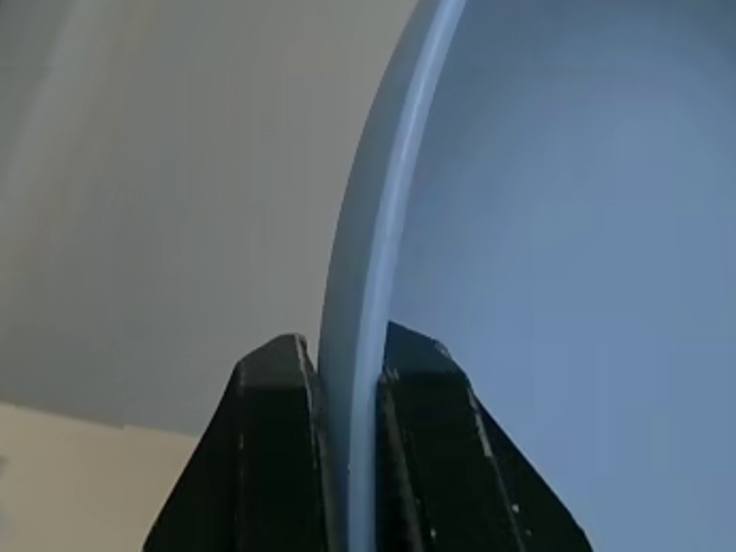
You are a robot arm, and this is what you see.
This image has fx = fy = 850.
How far off is the spot at pixel x=566, y=109 from whoever took this picture? Tell me briefly. Close to 13.8 cm.
Judging by depth only, is the spot at pixel x=359, y=293 nearer to the viewer than the spot at pixel x=594, y=169? Yes
What distance is the spot at pixel x=532, y=84 from the camera at? Tell me briefly. Estimated at 13.1 cm.
From the camera's point of view, is the spot at pixel x=346, y=282 more than 20 cm away? No
Estimate, in the real 3D scene, the distance from the spot at pixel x=532, y=84 to the spot at pixel x=359, y=293. Answer in a sentence. I'd say 6.6 cm.
Where along the depth axis is the spot at pixel x=560, y=399, counting from the camera? Answer in a sentence. Its depth is about 13.6 cm.
Estimate the camera's range to the spot at pixel x=387, y=442. Tell me briefly. Somewhere near 7.2 cm.
